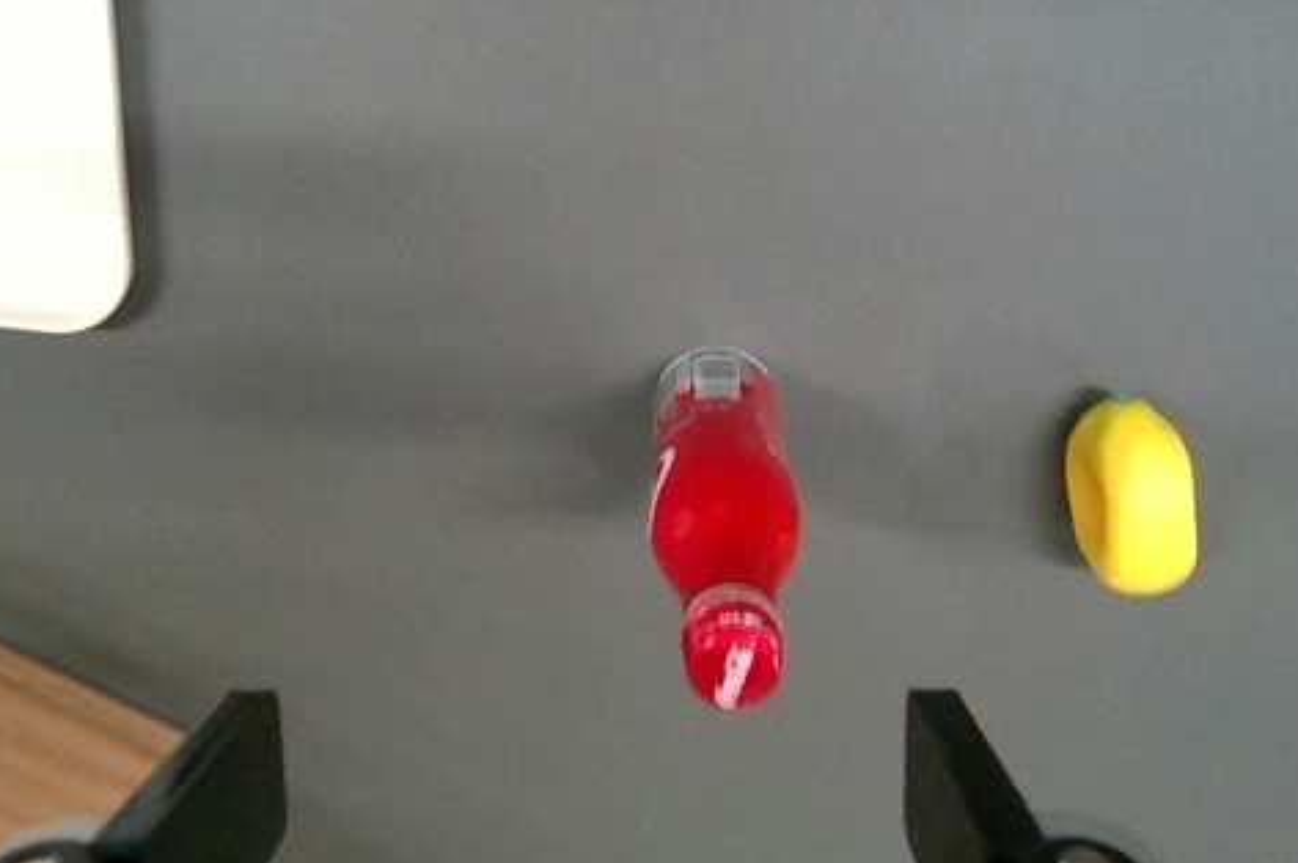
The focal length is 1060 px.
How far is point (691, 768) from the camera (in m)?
0.531
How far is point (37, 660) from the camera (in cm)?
51.5
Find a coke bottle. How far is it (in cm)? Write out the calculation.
Pixel: (724, 509)
Opposite edges: (650, 529), (798, 529)
Size in pixels = 798 - 650 = 148 px
Real size ≈ 4.8 cm
Distance = focal length × real size / size in pixels = 1060 × 4.8 / 148 = 34.4 cm
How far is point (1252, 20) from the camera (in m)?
0.401
